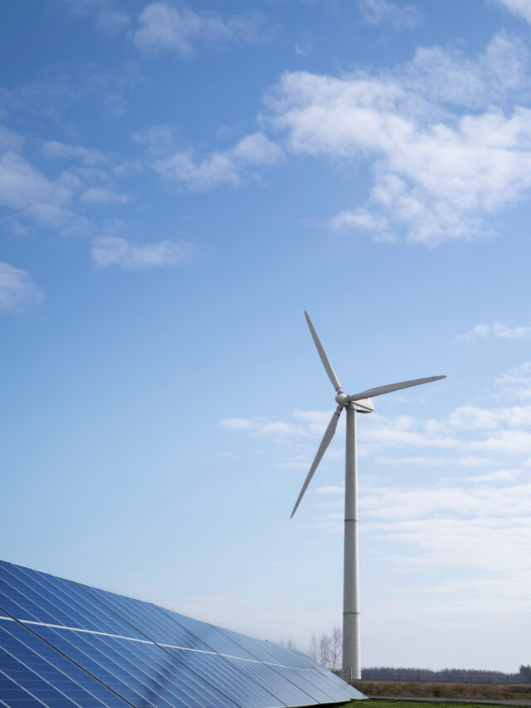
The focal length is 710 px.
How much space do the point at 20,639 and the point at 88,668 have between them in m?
2.11

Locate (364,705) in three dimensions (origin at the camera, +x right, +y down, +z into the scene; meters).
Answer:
(5.42, 19.18, 38.75)

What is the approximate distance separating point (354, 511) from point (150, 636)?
53.9 m

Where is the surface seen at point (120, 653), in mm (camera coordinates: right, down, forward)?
(-4266, 8826, 20891)

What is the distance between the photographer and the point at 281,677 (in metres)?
31.8

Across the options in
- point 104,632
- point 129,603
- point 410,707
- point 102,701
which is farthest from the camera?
point 410,707

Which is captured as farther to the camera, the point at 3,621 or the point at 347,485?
the point at 347,485

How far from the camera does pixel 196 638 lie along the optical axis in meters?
30.0

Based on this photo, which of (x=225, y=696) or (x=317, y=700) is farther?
(x=317, y=700)

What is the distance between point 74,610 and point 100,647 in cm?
237

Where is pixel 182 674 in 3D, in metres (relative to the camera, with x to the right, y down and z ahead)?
(-2.62, 10.16, 22.50)

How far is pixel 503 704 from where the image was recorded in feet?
179

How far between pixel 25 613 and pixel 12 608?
1.60 feet

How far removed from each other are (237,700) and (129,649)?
3986 millimetres

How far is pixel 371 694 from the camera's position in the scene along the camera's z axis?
68.7m

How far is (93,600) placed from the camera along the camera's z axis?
82.9 feet

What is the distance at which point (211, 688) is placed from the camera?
22.7m

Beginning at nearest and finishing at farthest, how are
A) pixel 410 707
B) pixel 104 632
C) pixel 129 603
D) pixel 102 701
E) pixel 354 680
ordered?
pixel 102 701 < pixel 104 632 < pixel 129 603 < pixel 410 707 < pixel 354 680

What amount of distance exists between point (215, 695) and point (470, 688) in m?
63.4

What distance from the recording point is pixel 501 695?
243 feet

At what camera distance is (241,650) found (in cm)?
3366

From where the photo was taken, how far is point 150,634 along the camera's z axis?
2564 cm

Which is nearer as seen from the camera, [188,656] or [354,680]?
[188,656]
